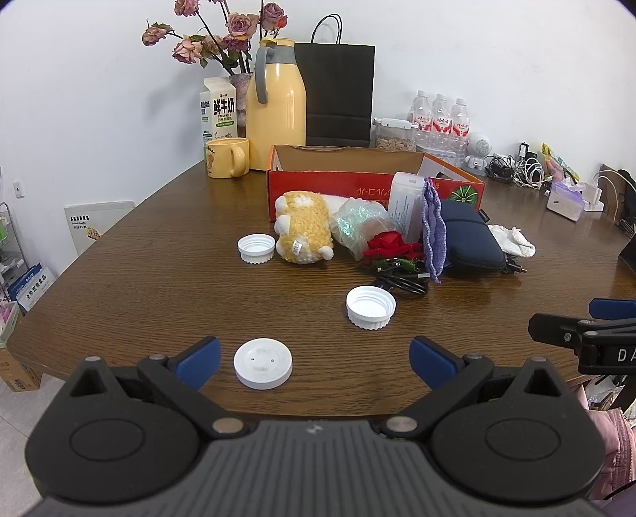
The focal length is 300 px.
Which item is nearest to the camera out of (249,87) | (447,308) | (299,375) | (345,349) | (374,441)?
(374,441)

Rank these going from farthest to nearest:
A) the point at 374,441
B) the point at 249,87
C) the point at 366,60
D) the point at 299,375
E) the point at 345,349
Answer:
1. the point at 366,60
2. the point at 249,87
3. the point at 345,349
4. the point at 299,375
5. the point at 374,441

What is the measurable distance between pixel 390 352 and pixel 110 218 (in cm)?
116.9

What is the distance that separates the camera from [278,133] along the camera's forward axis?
59.1 cm

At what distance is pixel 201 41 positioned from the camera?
0.560m

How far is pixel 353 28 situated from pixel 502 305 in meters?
0.817

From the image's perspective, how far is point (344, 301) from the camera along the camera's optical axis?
26.4 centimetres

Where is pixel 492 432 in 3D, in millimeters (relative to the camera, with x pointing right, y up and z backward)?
(40, -37, -50)

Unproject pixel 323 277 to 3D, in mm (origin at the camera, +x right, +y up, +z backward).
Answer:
(7, -12, -294)

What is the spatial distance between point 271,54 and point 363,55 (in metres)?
0.241

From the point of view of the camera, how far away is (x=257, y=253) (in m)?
0.304

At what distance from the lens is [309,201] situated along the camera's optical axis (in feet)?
1.046

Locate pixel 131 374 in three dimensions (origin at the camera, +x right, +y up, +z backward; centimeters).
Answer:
(-6.3, -3.7, -8.2)

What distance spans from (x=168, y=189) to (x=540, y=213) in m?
0.818

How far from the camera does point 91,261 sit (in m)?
0.306

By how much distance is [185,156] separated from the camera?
0.855 m

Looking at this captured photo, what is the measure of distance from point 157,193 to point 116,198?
612 mm

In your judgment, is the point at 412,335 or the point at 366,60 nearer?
the point at 412,335

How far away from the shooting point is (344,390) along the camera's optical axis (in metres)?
0.184

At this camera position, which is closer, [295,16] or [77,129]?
[295,16]

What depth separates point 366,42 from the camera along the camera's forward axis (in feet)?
2.184

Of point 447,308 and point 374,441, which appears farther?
point 447,308

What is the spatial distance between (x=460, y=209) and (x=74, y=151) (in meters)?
1.281
